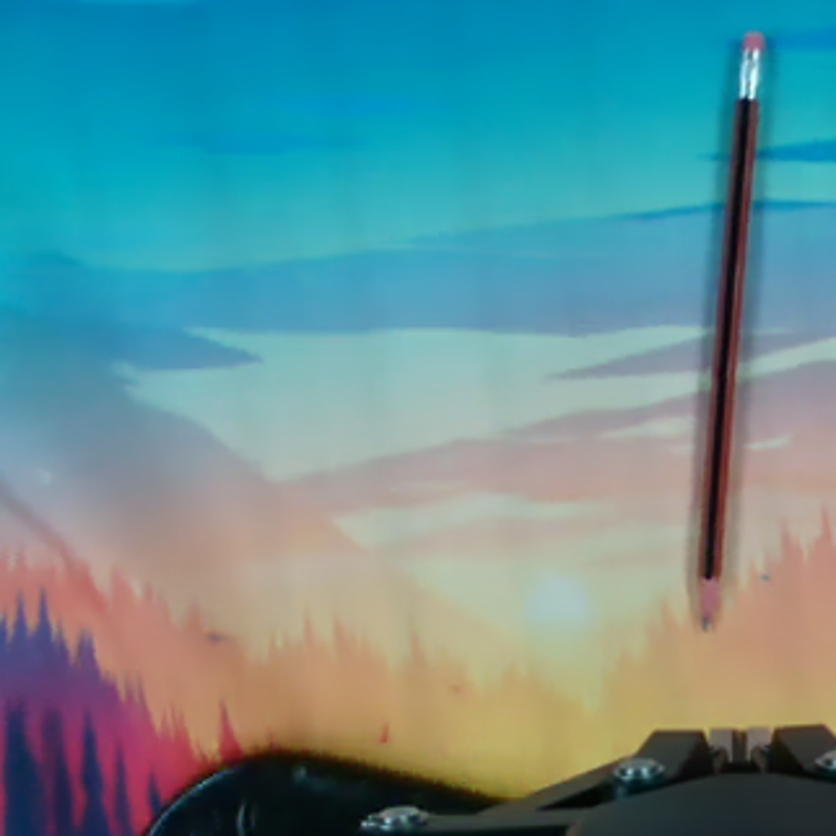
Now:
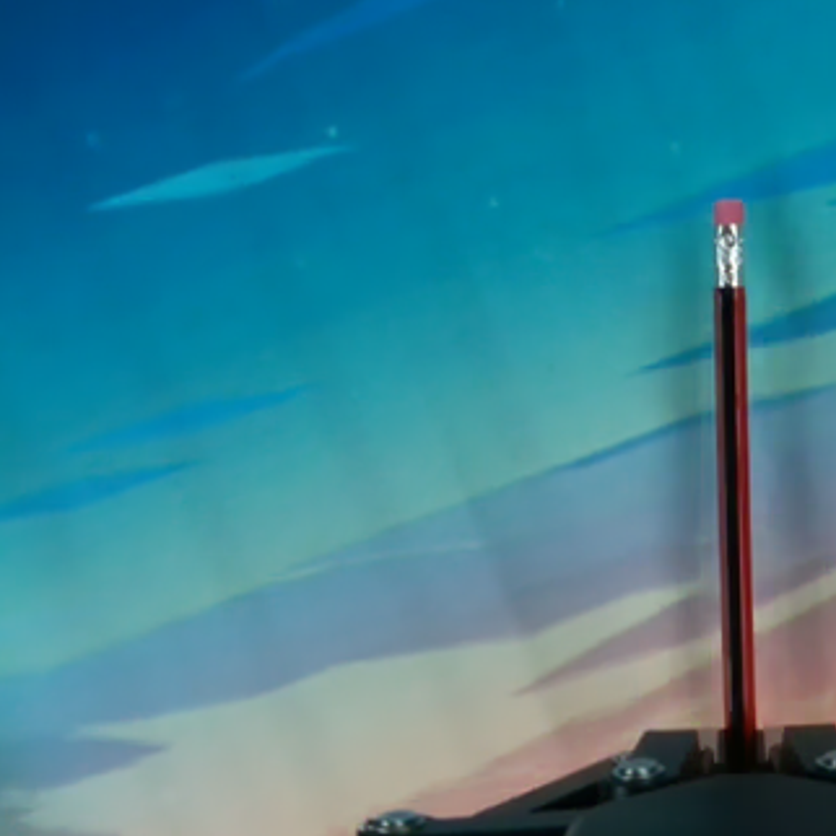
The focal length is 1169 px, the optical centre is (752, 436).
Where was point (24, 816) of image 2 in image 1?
[128, 386]
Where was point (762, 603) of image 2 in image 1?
[749, 355]
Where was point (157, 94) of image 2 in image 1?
out of view
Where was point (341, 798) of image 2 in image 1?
[387, 431]
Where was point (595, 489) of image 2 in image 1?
[644, 238]
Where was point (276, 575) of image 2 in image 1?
[380, 245]
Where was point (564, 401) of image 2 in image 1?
[637, 165]
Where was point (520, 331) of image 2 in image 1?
[617, 103]
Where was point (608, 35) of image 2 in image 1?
out of view
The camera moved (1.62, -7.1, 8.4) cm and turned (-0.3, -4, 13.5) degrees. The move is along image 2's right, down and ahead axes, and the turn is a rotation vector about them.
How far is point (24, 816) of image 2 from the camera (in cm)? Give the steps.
In image 1: (128, 386)
Lens distortion: small
With the camera's turn undone = (128, 386) rotated by (0.3, 4, -13.5) degrees = (233, 514)
Disparity in y = 514 - 816 = -302 px
Pixels from centre = 514 - 436 = 78 px
Depth = (focal length × move down - pixels from centre × move ahead) / disparity = (1169 × (-7.1) - 78 × 8.4) / (-302) = (-8299.9 - 655.2) / (-302) = -8955.1 / (-302) = 29.7 cm
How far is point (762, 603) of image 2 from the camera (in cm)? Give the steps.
In image 1: (749, 355)
Lens distortion: small
With the camera's turn undone = (749, 355) rotated by (0.3, 4, -13.5) degrees = (810, 342)
Disparity in y = 342 - 603 = -261 px
Pixels from centre = 342 - 436 = -94 px
Depth = (focal length × move down - pixels from centre × move ahead) / disparity = (1169 × (-7.1) - (-94) × 8.4) / (-261) = (-8299.9 - (-789.6)) / (-261) = -7510.3 / (-261) = 28.8 cm
